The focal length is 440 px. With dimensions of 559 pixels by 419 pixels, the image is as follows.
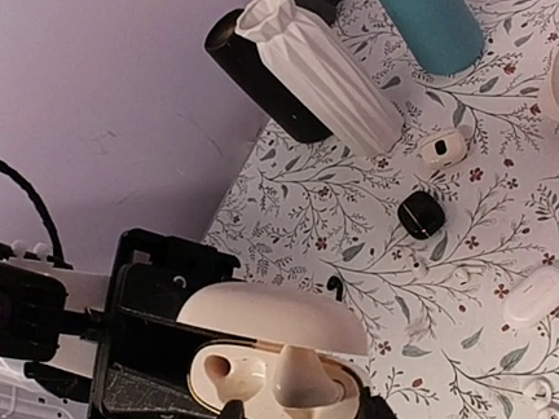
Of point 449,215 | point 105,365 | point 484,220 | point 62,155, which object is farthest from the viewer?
point 62,155

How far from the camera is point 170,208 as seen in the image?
0.75 meters

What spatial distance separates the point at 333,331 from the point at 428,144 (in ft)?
1.38

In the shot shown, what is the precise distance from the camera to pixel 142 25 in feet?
2.09

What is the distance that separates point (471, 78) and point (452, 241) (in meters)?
0.22

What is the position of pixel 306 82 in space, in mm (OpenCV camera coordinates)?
(27, -133, 446)

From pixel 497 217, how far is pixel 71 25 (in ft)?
2.03

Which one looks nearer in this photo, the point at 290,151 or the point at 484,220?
the point at 484,220

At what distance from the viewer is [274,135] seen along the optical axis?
716 mm

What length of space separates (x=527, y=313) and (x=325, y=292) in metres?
0.24

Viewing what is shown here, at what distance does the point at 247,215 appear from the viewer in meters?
0.67

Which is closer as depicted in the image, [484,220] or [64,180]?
[484,220]

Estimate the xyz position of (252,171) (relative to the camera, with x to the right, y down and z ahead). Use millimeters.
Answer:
(-43, -61, 710)

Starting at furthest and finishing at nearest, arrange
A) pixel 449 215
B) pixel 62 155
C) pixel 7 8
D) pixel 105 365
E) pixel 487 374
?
pixel 62 155 → pixel 7 8 → pixel 449 215 → pixel 487 374 → pixel 105 365

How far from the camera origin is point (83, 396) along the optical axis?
0.29 metres

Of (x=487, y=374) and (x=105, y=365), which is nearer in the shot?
(x=105, y=365)

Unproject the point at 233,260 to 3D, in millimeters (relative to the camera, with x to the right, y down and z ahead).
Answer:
(-24, 27, 231)

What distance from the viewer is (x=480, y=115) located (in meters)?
0.47

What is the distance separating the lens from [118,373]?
0.541ft

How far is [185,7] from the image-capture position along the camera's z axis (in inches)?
26.51

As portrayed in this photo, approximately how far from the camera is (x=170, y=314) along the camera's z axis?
0.16 meters

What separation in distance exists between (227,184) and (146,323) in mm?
634

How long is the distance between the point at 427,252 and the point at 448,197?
0.218 feet
